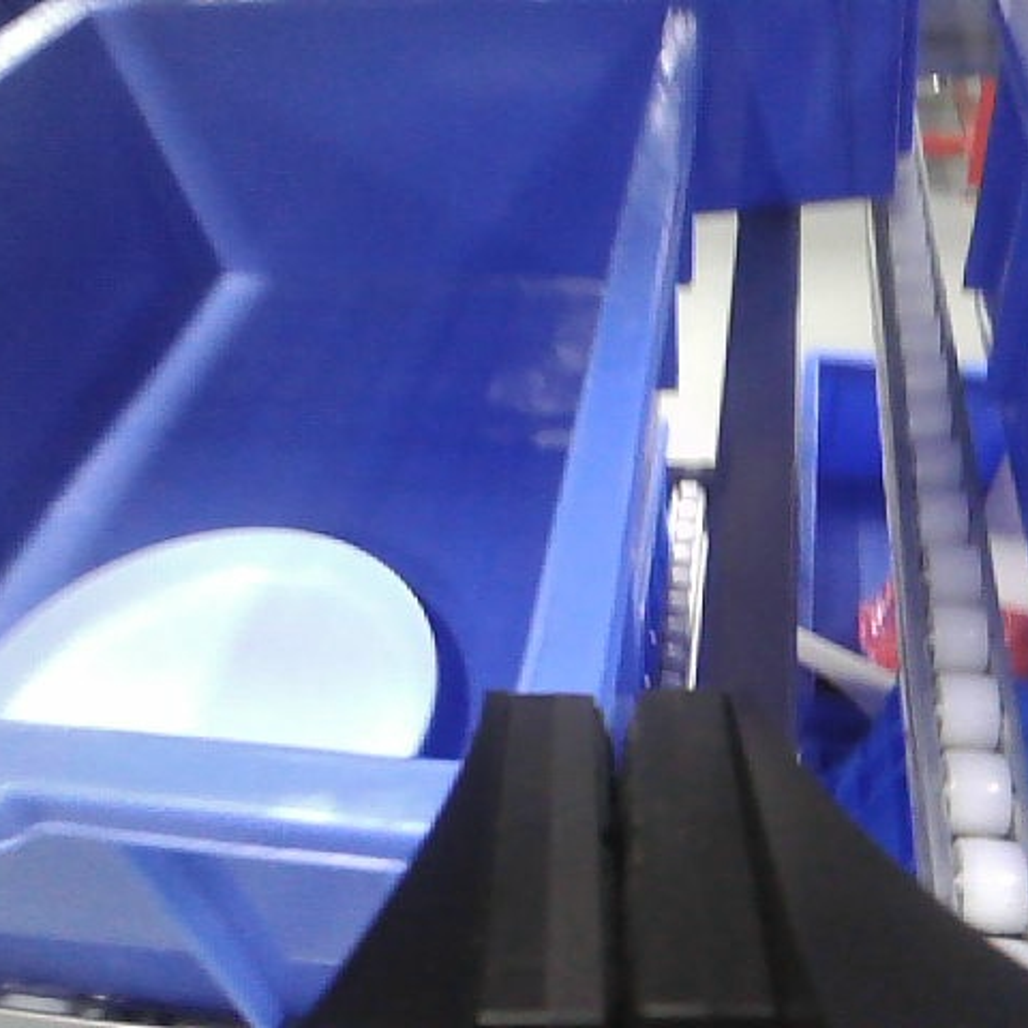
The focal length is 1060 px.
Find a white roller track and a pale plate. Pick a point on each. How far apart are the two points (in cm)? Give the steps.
White roller track: pixel (954, 641), depth: about 43.8 cm
Pale plate: pixel (217, 641), depth: about 46.5 cm
Offset across the image: about 31.3 cm
Depth offset = 46.5 - 43.8 = 2.7 cm
Total distance = sqrt(offset across the image^2 + depth offset^2) = sqrt(31.3^2 + 2.7^2) = 31.4 cm
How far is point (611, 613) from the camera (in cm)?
23.4
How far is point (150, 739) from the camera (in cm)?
21.8
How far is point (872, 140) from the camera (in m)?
0.61
